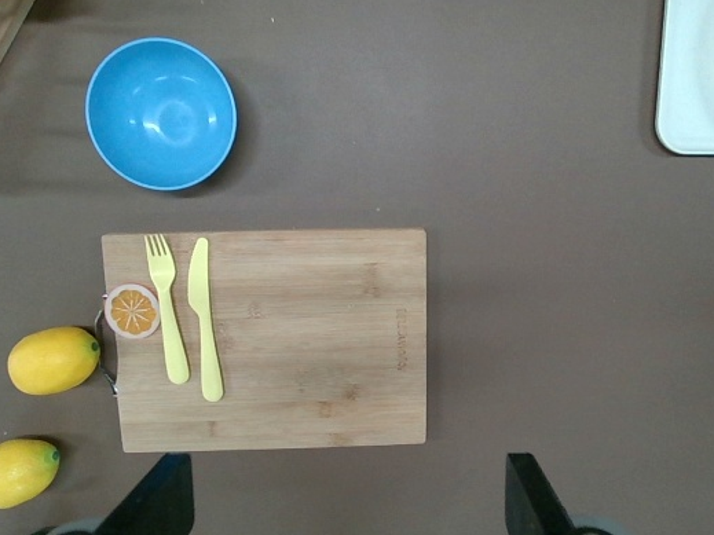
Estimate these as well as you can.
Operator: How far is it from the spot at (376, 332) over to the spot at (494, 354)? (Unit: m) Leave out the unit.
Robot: 0.135
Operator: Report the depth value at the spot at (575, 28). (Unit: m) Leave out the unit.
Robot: 0.528
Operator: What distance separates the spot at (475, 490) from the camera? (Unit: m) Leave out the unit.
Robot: 0.607
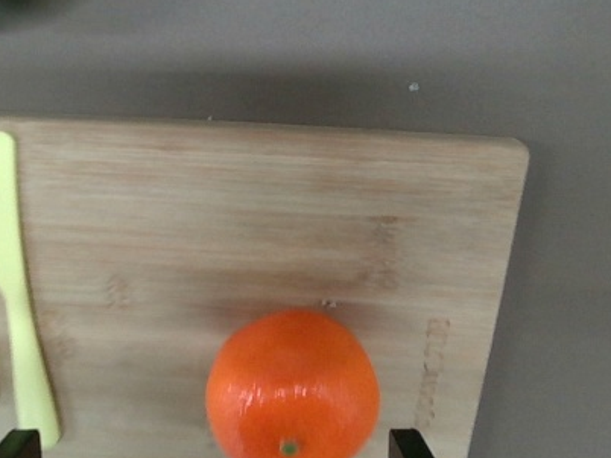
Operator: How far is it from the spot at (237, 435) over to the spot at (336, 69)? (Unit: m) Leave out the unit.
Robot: 0.160
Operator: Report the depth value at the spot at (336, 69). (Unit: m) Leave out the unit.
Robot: 0.254
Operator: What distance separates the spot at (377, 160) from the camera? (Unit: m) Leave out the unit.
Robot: 0.254
